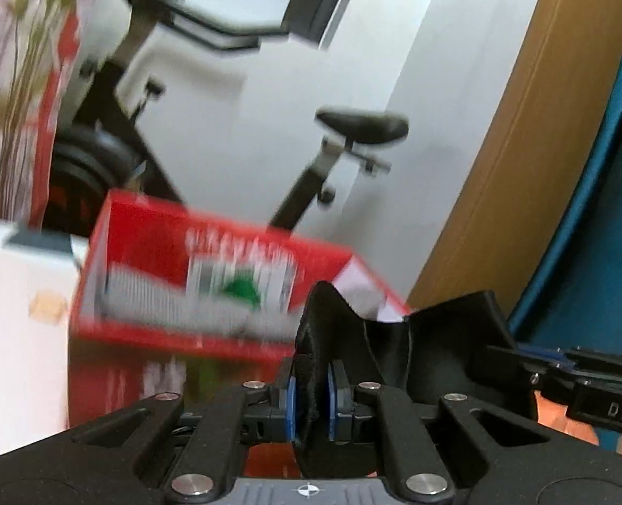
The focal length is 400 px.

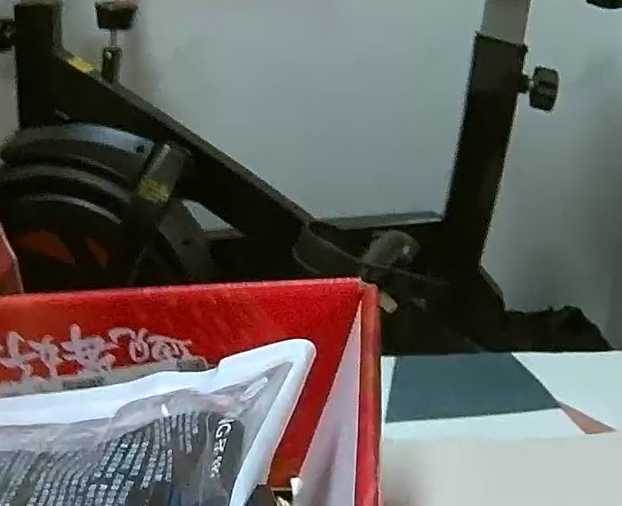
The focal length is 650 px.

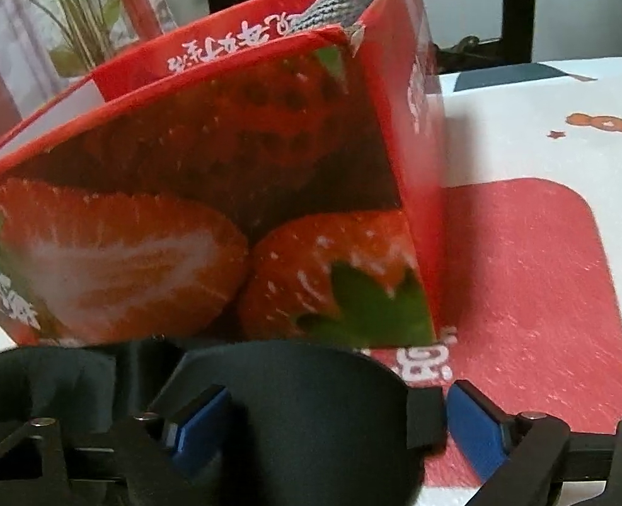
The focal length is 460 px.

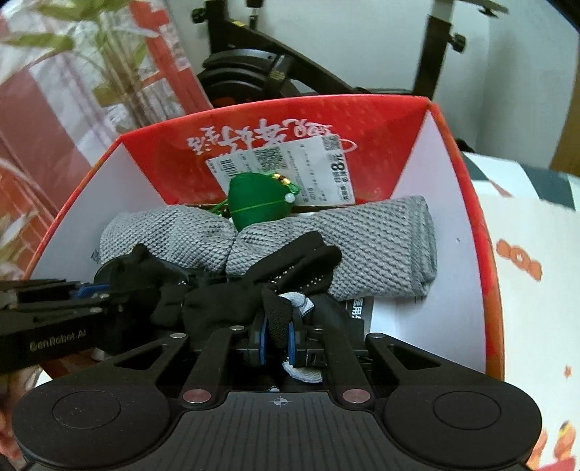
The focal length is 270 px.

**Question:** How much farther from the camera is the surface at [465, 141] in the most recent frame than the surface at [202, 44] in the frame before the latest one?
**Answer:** 503 mm

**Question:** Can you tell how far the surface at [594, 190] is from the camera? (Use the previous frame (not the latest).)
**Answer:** 222 mm

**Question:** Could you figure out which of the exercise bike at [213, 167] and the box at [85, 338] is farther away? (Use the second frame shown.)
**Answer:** the exercise bike

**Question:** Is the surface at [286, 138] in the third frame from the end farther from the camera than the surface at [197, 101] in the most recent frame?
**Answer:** yes

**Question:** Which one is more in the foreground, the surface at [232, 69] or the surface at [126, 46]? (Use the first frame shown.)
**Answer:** the surface at [126, 46]

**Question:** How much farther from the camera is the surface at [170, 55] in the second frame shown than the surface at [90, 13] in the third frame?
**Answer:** 433 mm

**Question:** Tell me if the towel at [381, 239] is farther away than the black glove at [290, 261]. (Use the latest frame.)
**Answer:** no

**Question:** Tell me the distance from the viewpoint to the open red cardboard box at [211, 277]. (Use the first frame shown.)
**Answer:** 448 mm

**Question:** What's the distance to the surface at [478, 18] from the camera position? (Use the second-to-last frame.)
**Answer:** 977 mm

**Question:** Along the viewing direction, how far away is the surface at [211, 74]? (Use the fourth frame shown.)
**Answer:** 684 mm

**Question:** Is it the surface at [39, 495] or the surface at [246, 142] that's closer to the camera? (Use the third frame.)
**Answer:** the surface at [39, 495]

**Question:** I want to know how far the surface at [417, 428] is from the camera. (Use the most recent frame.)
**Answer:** 41 mm

